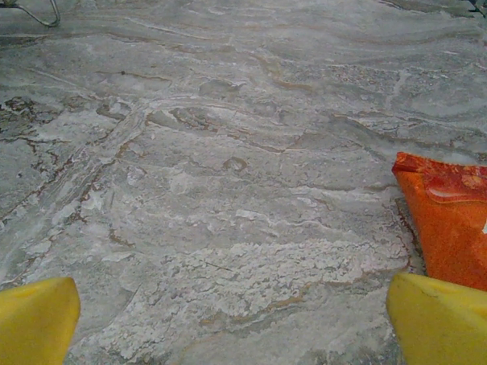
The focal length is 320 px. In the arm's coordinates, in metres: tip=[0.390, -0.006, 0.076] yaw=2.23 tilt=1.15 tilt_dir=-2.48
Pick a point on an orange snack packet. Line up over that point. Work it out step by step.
Orange snack packet: at (447, 219)
Going straight down, the gripper lands at: (236, 338)
Offset right in the image ≈ 0.097 m
Offset up in the image ≈ 0.041 m
Image right, in the arm's axes = (cos(yaw), sin(yaw)) = (cos(2.23), sin(2.23)) = (-0.612, 0.790)
Image up, in the arm's axes = (-sin(yaw), cos(yaw)) = (-0.790, -0.612)
Move = offset right * image right + offset up * image up = 0.097 * (-0.612, 0.790) + 0.041 * (-0.790, -0.612) = (-0.092, 0.052) m
Goal = tip + move = (0.390, -0.006) + (-0.092, 0.052) = (0.298, 0.046) m
Distance to move = sqrt((-0.092)^2 + 0.052^2) = 0.106 m
Lined up before the move (within 0.02 m)? 0.106 >= 0.02, so no
